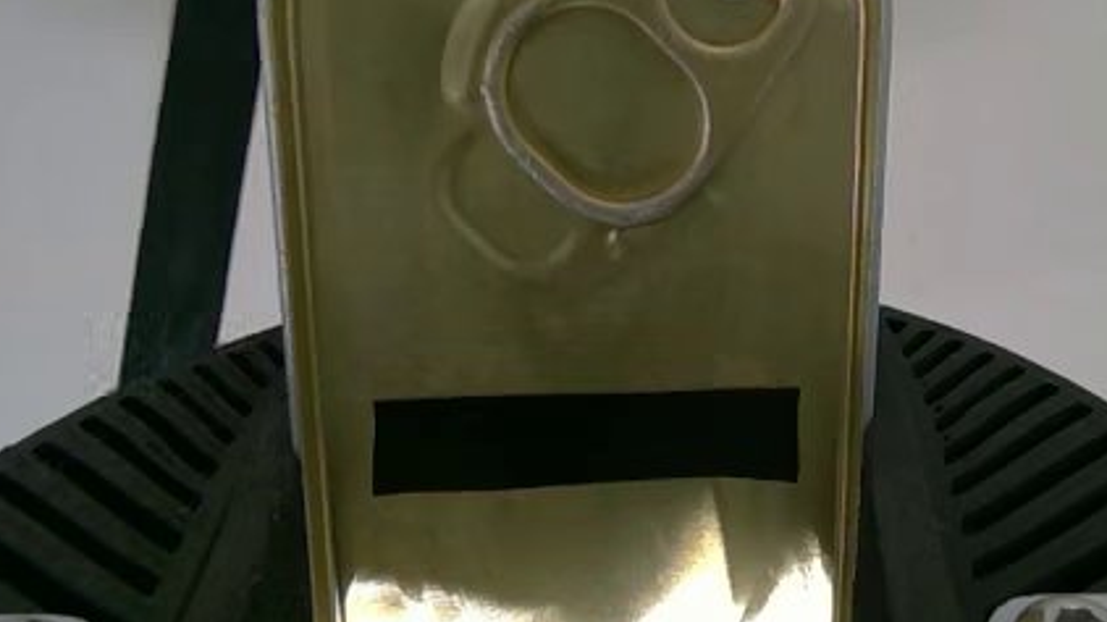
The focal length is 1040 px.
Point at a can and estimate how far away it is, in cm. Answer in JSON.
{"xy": [575, 48], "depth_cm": 9.3}
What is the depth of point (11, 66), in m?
0.199
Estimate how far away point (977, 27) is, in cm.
22.6
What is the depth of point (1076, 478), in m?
0.085
